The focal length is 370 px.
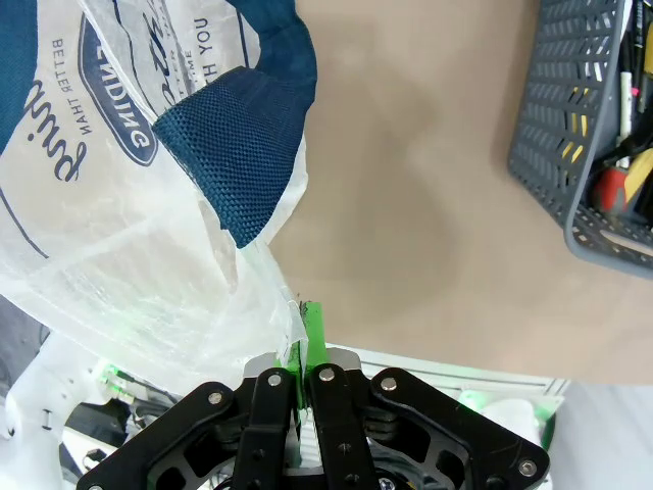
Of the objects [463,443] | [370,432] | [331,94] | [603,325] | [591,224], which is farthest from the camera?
[603,325]

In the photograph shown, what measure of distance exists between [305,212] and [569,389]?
63.3cm

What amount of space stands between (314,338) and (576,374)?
456mm

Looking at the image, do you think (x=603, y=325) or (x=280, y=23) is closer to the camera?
(x=280, y=23)

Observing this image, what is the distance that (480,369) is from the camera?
405 mm

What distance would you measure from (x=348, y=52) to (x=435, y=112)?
0.293ft

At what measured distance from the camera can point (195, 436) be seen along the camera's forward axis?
0.087 metres

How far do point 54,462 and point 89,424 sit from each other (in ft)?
1.216

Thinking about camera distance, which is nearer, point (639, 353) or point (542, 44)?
point (542, 44)

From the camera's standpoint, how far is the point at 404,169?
31.5cm

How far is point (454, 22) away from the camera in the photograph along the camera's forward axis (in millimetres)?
254

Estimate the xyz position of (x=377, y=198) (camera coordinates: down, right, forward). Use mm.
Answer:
(-48, 45, 329)

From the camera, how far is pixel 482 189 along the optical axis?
12.39 inches

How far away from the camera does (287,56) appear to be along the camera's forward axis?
9.63 inches

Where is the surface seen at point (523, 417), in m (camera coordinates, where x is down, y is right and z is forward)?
(0.312, 0.372, 0.581)

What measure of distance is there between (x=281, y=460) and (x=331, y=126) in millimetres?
280

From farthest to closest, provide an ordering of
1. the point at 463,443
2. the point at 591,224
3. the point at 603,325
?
the point at 603,325 → the point at 591,224 → the point at 463,443

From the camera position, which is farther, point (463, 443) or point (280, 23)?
point (280, 23)

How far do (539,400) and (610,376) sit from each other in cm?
22.5

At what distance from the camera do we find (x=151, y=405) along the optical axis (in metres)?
0.677

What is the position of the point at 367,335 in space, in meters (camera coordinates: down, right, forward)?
(0.091, 0.045, 0.396)

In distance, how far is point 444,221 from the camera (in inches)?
13.05

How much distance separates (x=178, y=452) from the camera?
82 mm
